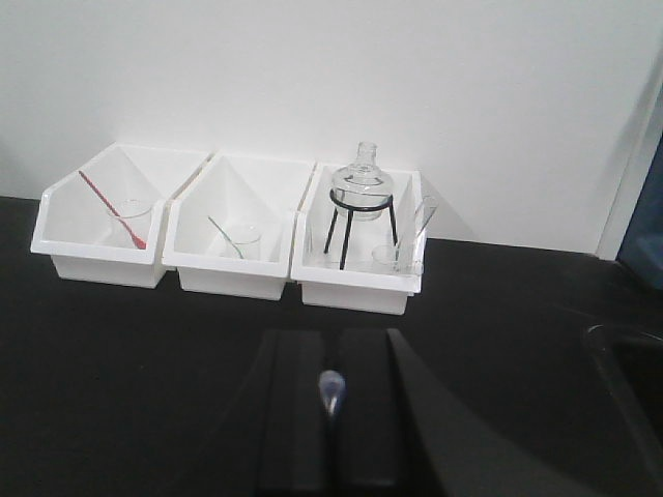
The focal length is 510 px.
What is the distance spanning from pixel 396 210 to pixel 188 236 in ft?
0.969

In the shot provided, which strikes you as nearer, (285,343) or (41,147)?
(285,343)

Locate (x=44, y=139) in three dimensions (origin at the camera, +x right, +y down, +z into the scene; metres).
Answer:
(-0.455, -0.147, 0.810)

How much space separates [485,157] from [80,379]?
59.4cm

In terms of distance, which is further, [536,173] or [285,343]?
[536,173]

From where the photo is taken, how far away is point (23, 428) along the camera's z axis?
464 millimetres

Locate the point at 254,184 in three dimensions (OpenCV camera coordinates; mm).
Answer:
(-124, -74, 802)

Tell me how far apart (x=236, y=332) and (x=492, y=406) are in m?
0.290

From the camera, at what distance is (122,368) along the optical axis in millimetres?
538

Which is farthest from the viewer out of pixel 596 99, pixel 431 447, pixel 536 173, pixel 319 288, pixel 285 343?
pixel 536 173

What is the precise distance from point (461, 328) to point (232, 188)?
403mm

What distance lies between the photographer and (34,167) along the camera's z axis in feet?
2.741

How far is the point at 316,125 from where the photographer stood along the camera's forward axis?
29.79 inches

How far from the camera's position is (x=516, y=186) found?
30.40 inches

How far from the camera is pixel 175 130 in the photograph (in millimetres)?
783

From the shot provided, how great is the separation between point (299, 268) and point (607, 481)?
14.40 inches

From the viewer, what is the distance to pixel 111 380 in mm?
521

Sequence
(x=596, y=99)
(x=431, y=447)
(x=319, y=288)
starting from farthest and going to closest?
(x=596, y=99), (x=319, y=288), (x=431, y=447)

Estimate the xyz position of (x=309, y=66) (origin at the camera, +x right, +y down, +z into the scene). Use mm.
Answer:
(-33, -232, 717)

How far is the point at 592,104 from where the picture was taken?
70.4 centimetres

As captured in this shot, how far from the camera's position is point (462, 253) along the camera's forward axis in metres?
0.788

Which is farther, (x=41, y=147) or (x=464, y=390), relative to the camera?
(x=41, y=147)
